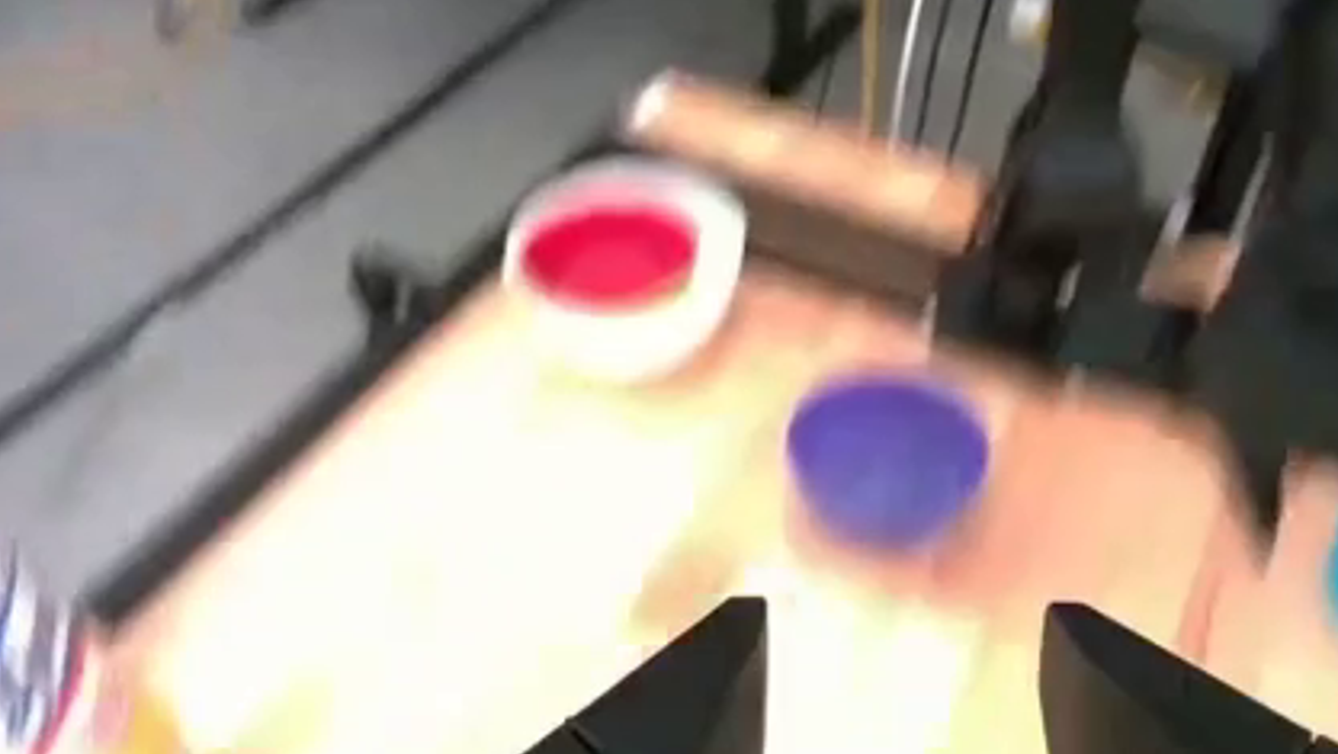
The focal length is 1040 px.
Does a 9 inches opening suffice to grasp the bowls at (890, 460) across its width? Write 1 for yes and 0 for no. 1
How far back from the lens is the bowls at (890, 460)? It's about 23.8 inches away.
